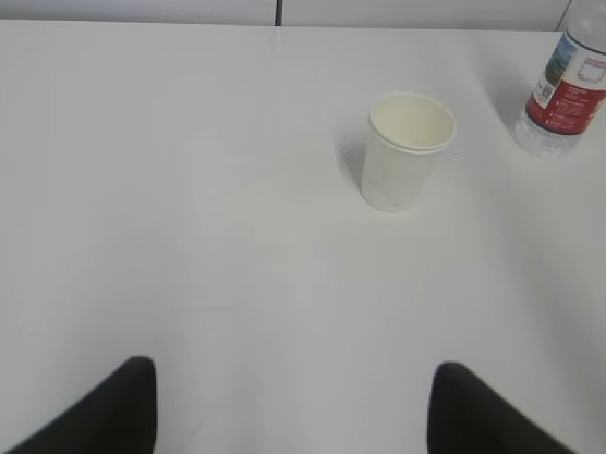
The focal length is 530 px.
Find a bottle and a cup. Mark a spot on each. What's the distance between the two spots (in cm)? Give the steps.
Bottle: at (597, 43), depth ≈ 45.3 cm
Cup: at (411, 125), depth ≈ 46.3 cm
Offset across the image ≈ 16.7 cm
Depth offset = 46.3 - 45.3 = 1.0 cm
Distance = √(offset across the image² + depth offset²) = √(16.7² + 1.0²) = 16.7 cm
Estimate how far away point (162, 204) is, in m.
0.480
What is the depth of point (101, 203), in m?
0.477
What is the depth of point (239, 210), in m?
0.479
